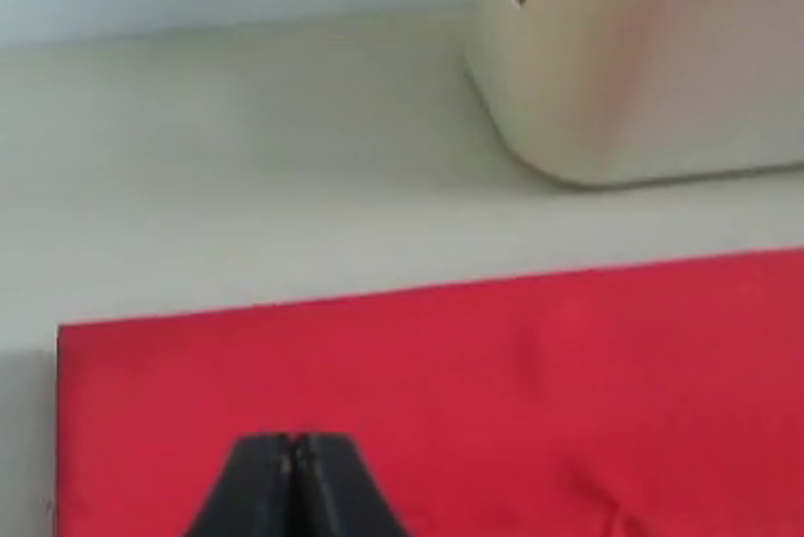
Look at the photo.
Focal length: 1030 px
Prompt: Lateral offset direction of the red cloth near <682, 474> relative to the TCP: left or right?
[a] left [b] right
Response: [b] right

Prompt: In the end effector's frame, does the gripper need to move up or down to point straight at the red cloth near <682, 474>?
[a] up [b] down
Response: [b] down

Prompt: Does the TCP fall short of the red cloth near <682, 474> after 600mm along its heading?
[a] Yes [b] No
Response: [b] No

